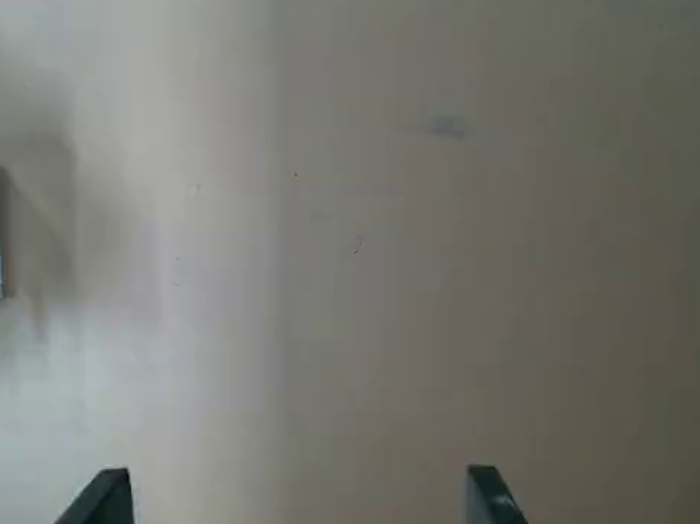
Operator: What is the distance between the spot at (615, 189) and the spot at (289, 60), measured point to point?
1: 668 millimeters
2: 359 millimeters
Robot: 2: 359 millimeters
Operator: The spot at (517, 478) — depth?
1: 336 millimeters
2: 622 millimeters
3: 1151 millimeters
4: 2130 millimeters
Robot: 2: 622 millimeters
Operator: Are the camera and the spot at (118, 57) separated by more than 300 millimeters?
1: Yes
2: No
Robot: 1: Yes
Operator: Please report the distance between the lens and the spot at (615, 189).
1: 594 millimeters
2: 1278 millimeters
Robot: 1: 594 millimeters
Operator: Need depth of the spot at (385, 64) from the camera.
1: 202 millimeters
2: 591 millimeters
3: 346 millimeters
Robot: 2: 591 millimeters
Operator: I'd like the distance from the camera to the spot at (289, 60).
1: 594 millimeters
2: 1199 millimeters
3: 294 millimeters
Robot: 1: 594 millimeters
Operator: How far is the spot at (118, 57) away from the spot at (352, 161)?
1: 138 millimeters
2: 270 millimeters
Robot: 2: 270 millimeters
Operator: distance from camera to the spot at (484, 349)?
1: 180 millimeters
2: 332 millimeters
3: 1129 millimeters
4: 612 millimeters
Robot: 4: 612 millimeters
